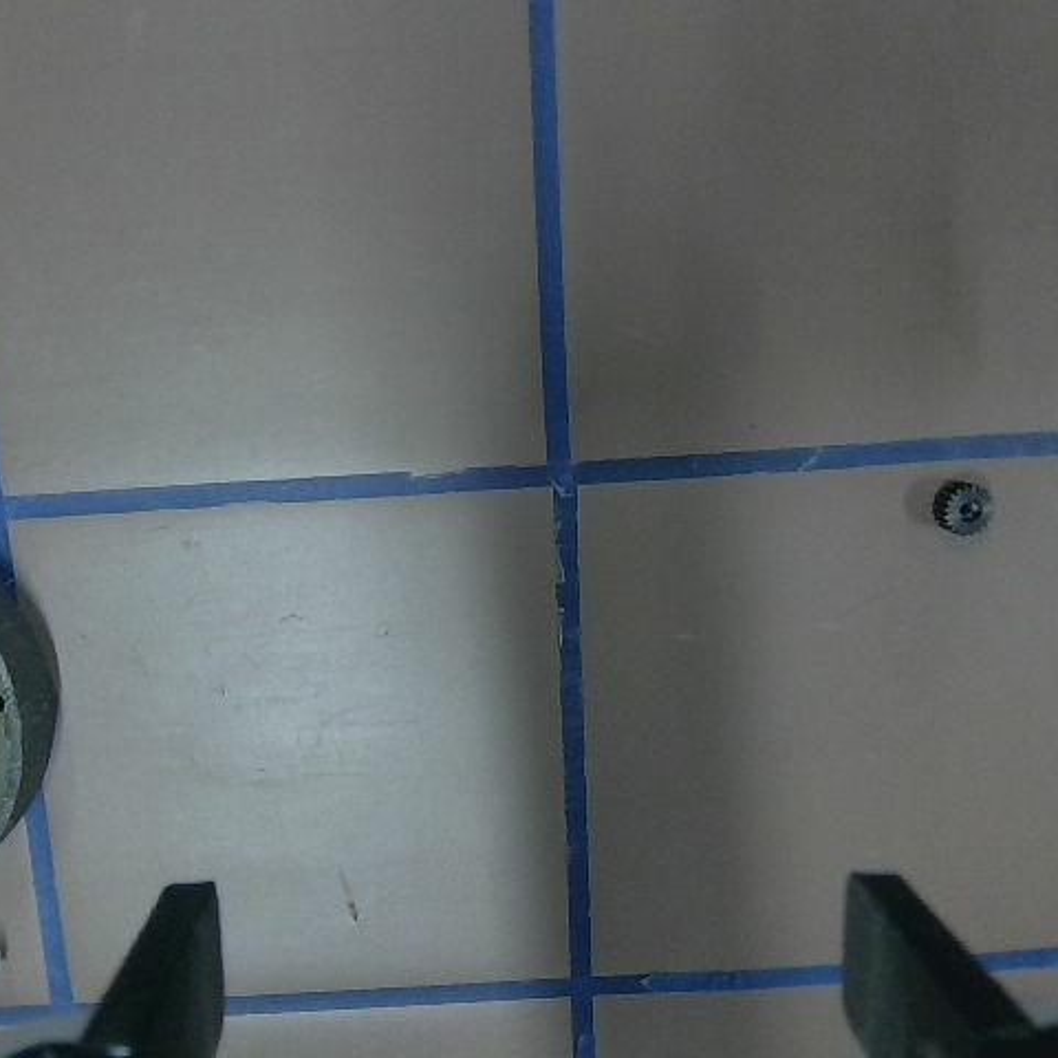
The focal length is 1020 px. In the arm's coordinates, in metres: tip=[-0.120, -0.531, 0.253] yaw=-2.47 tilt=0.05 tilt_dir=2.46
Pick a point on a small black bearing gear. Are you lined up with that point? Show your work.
Small black bearing gear: pixel (962, 508)
Where the gripper would land: (473, 562)
Offset right in the image ≈ 0.204 m
Offset up in the image ≈ 0.018 m
Image right, in the arm's axes = (cos(yaw), sin(yaw)) = (cos(-2.47), sin(-2.47)) = (-0.783, -0.622)
Image up, in the arm's axes = (-sin(yaw), cos(yaw)) = (0.622, -0.783)
Move = offset right * image right + offset up * image up = 0.204 * (-0.783, -0.622) + 0.018 * (0.622, -0.783) = (-0.149, -0.141) m
New position = tip + move = (-0.120, -0.531) + (-0.149, -0.141) = (-0.269, -0.672) m
Distance to move = sqrt((-0.149)^2 + (-0.141)^2) = 0.205 m
Lined up (within 0.02 m)? 0.205 >= 0.02, so no
